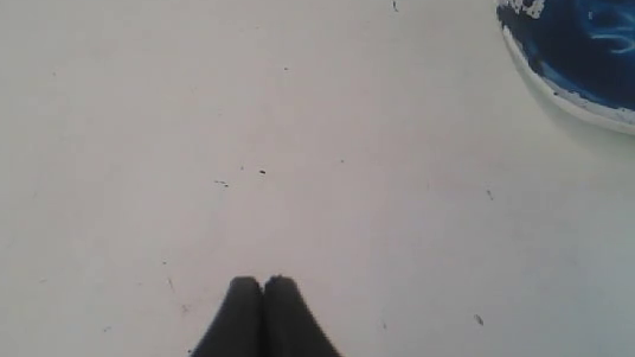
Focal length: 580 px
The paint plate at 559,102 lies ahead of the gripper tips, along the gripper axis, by 21.7 cm.
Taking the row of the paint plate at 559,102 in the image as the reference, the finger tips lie below it.
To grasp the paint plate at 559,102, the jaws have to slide right.
